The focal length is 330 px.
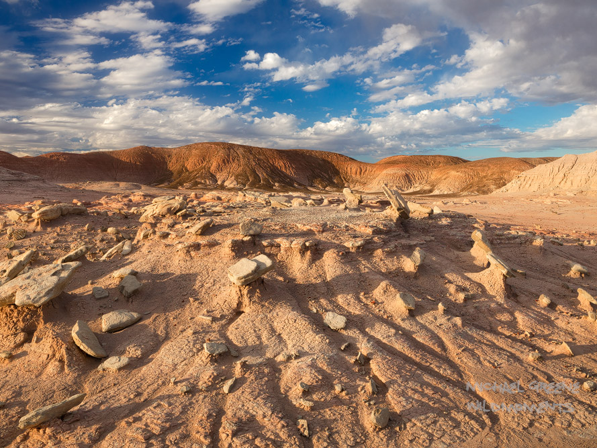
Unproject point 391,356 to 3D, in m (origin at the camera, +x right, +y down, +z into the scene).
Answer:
(1.37, 1.96, 4.85)

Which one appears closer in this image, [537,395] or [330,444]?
[330,444]

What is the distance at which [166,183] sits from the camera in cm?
7546

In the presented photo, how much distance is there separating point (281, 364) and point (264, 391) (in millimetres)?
524

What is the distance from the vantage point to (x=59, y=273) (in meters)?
5.62

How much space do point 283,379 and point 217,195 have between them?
37.1 ft

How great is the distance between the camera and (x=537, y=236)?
373 inches

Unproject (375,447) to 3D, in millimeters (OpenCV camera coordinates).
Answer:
(840, 2458, 3610)

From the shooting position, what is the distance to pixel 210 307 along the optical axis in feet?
18.8

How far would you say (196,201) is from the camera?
1310cm

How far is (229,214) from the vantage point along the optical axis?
8.49 meters

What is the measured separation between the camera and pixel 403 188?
74.7 m

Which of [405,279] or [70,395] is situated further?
[405,279]

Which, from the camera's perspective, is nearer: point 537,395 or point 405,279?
point 537,395

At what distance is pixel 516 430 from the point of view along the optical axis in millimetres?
4015

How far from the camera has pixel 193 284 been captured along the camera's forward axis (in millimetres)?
6212

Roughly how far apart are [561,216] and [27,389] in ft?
89.7

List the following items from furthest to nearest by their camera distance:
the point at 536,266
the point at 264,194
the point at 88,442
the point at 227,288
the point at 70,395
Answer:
the point at 264,194 → the point at 536,266 → the point at 227,288 → the point at 70,395 → the point at 88,442

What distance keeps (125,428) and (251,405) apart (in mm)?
1402

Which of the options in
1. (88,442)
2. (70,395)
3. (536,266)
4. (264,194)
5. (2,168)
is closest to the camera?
(88,442)

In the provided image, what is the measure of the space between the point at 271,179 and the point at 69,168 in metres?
42.5

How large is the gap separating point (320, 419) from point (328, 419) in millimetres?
87

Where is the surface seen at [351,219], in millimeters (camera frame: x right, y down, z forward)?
(1295, -114, 8041)
